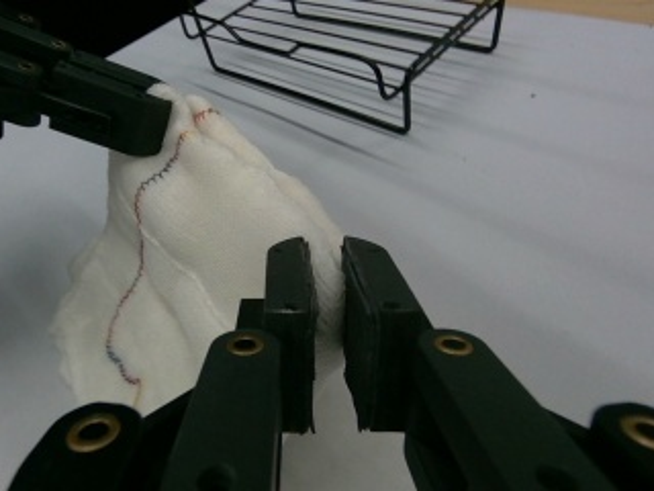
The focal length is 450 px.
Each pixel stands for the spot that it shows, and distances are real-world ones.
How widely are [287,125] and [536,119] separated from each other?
0.511 ft

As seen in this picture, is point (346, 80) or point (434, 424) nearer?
point (434, 424)

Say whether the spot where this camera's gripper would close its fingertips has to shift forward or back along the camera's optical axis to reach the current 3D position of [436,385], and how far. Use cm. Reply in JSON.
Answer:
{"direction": "back", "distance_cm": 5.0}

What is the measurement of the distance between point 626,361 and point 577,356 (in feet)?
0.053

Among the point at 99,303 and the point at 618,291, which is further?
the point at 618,291

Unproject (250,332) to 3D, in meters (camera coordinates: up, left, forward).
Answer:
(-0.014, 0.012, 0.071)

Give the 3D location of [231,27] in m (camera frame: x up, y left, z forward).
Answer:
(0.209, 0.092, 0.418)

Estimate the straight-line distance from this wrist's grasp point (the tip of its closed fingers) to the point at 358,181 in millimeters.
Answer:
157

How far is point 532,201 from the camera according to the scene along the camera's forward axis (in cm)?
23.4

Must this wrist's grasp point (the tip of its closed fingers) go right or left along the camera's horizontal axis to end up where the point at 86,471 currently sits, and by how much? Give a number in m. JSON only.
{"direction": "left", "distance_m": 0.024}

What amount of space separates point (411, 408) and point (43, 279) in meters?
0.250

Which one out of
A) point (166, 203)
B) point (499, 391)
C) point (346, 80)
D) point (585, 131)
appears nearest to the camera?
point (499, 391)

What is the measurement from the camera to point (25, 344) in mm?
218

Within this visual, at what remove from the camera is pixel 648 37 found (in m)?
0.309

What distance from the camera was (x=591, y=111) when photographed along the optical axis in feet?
0.890

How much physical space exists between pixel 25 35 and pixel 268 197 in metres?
0.123

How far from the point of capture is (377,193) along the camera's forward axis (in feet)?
0.832

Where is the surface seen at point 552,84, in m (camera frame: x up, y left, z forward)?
(0.101, -0.141, 0.293)

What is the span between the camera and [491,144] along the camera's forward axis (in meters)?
0.266

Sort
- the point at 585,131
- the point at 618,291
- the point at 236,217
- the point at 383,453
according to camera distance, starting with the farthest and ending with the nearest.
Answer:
1. the point at 585,131
2. the point at 618,291
3. the point at 383,453
4. the point at 236,217

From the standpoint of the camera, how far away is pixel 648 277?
0.198 m

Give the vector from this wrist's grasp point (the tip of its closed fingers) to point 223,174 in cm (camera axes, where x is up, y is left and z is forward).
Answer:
(2.8, 2.9, 1.9)

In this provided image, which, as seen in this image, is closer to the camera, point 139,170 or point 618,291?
point 139,170

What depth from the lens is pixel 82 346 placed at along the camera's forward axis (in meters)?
0.178

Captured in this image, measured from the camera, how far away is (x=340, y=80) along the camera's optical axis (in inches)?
13.27

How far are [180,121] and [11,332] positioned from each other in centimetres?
16.4

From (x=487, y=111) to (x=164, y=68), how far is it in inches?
11.39
